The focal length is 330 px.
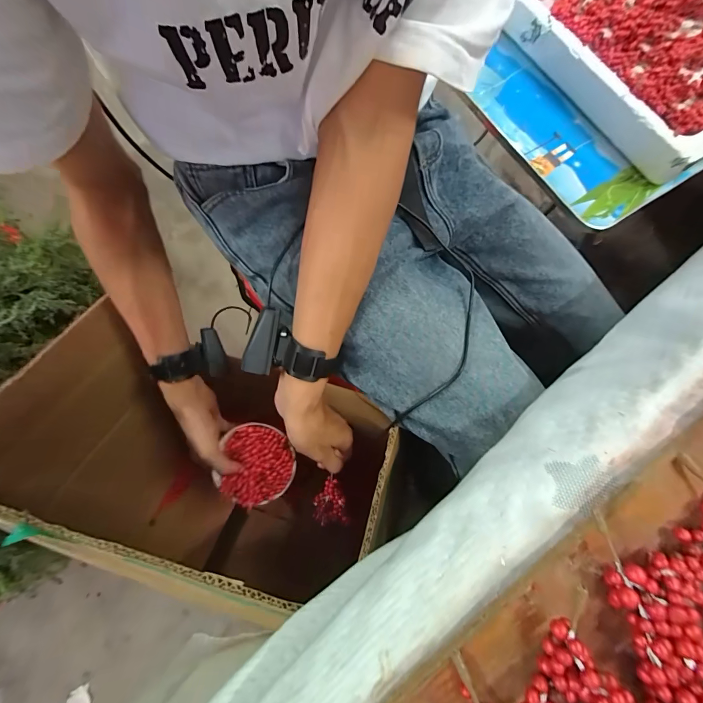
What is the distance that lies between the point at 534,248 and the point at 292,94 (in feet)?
1.105

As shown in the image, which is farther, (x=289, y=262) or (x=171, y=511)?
(x=171, y=511)

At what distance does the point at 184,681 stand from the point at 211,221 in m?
0.569

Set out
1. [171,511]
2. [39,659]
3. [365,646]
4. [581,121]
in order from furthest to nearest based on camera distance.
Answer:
1. [39,659]
2. [171,511]
3. [581,121]
4. [365,646]

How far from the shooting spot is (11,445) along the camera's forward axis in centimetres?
34.6

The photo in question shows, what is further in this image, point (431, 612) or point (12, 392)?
point (12, 392)

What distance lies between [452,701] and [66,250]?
102.3cm

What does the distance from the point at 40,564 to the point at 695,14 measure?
4.612 ft

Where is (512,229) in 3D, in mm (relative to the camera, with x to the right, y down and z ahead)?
(202, -153, 420)

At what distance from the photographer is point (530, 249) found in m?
0.433

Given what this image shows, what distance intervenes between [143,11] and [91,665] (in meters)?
1.210

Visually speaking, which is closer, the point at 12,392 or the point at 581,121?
the point at 12,392

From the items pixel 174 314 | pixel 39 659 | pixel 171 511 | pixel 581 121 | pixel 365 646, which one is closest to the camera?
pixel 365 646

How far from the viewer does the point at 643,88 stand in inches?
17.88

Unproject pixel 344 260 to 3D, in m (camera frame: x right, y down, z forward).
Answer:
(-0.006, -0.082, 0.301)

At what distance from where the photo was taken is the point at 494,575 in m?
0.184

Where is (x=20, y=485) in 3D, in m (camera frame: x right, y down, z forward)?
(-0.359, 0.146, 0.362)

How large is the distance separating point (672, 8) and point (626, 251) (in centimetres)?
63.2

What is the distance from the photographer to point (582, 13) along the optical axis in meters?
0.505

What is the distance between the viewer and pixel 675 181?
483mm

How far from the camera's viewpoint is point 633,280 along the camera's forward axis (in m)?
0.954

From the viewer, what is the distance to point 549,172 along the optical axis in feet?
1.604

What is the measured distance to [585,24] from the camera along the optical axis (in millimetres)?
504
